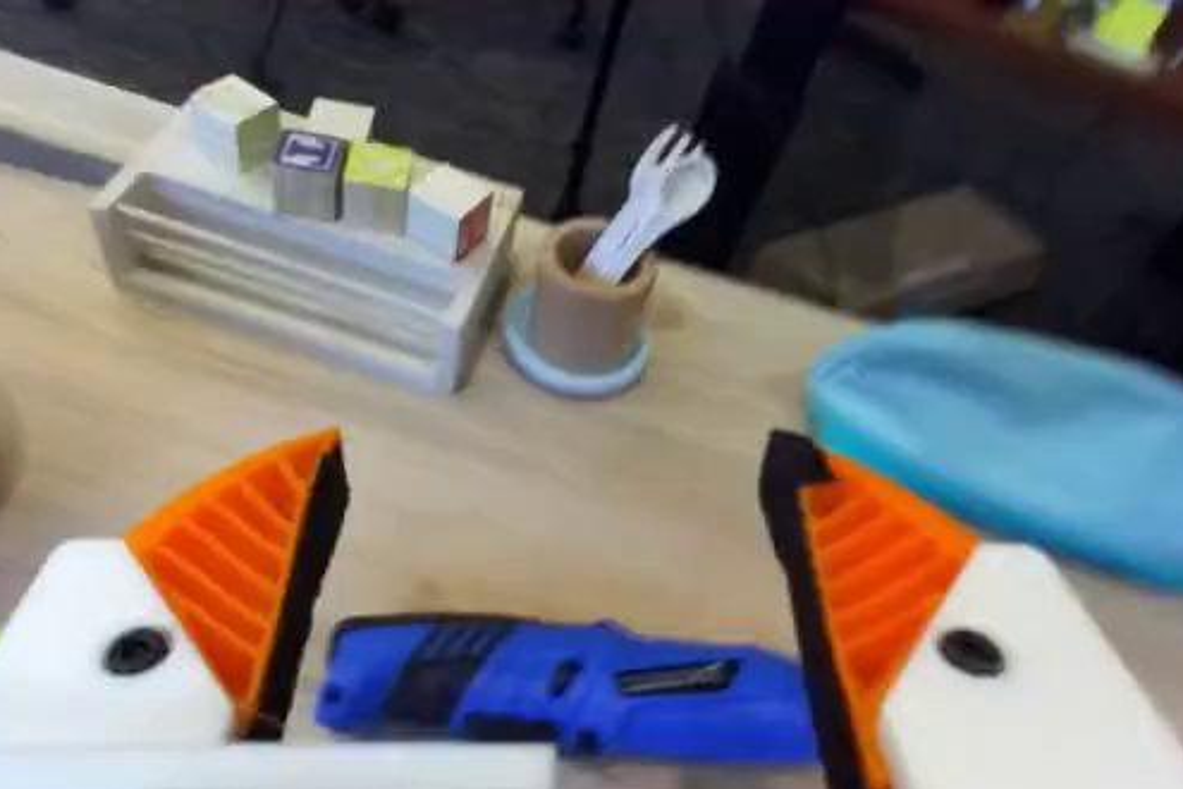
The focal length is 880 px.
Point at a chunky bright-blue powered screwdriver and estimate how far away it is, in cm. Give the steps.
Pixel: (608, 692)
Edges: (565, 751), (573, 625)
Size in pixels = sqrt((573 - 565)**2 + (751 - 625)**2) = 126 px
Physical size ~ 4.6 cm
Depth = focal length * physical size / size in pixels = 880 * 4.6 / 126 = 32.1 cm
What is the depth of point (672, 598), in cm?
39.6
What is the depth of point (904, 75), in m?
2.545
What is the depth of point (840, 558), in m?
0.151
